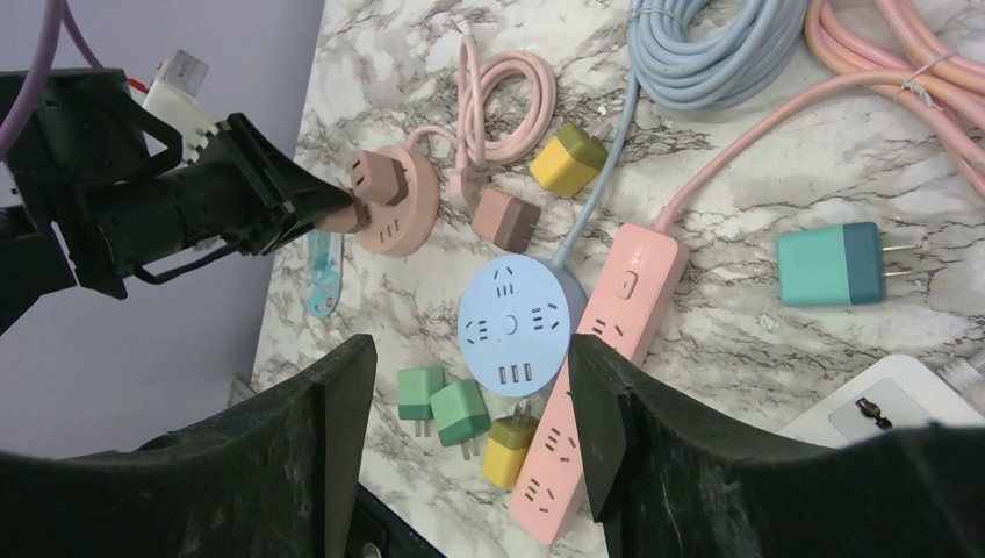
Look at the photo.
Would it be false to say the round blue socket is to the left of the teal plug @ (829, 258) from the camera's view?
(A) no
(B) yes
A

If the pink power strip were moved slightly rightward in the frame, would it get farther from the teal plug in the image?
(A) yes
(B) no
B

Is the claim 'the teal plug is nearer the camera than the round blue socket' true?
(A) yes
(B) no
A

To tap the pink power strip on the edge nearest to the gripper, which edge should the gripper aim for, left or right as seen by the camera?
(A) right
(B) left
B

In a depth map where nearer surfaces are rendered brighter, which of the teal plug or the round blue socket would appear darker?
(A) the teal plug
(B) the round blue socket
B

